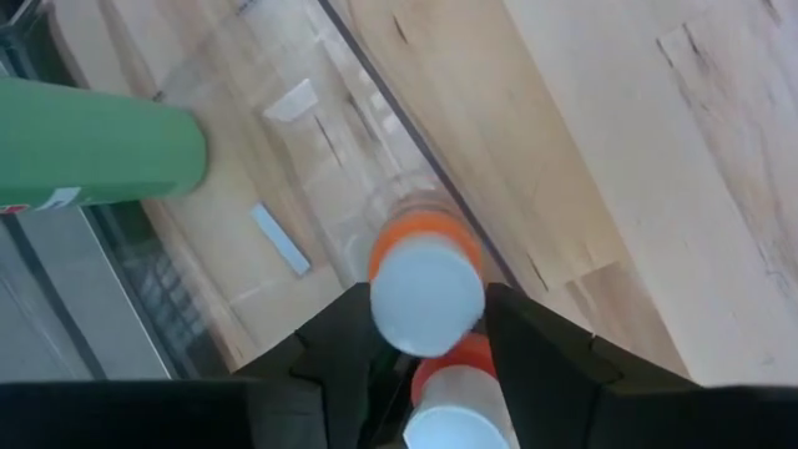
**Question:** Look at the green bottle. Is the white cap at (428,291) farther from the camera than that, or closer?
**Answer:** closer

**Question:** Against the green bottle, is the white cap at (428,291) positioned right or left in this shot?
**Answer:** right

**Question:** To be placed on the green bottle, does the white cap at (428,291) have to go down or up in the frame?
**Answer:** up

